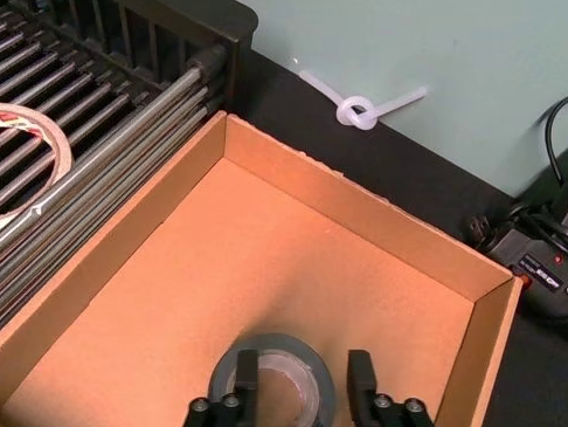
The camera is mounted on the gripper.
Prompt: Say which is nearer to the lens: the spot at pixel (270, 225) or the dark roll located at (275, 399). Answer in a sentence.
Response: In this photo, of the spot at pixel (270, 225) and the dark roll located at (275, 399), the one closer to the camera is the dark roll located at (275, 399).

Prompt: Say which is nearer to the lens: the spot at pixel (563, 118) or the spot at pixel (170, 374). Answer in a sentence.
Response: In this photo, of the spot at pixel (563, 118) and the spot at pixel (170, 374), the one closer to the camera is the spot at pixel (170, 374).

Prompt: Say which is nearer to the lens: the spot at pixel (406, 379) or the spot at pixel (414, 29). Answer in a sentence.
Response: In this photo, of the spot at pixel (406, 379) and the spot at pixel (414, 29), the one closer to the camera is the spot at pixel (406, 379).

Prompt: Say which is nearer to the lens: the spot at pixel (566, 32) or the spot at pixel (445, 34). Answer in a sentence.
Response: In this photo, of the spot at pixel (566, 32) and the spot at pixel (445, 34), the one closer to the camera is the spot at pixel (566, 32).

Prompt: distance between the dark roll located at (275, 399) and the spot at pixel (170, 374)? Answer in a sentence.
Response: The vector from the dark roll located at (275, 399) to the spot at pixel (170, 374) has a length of 0.055 m.

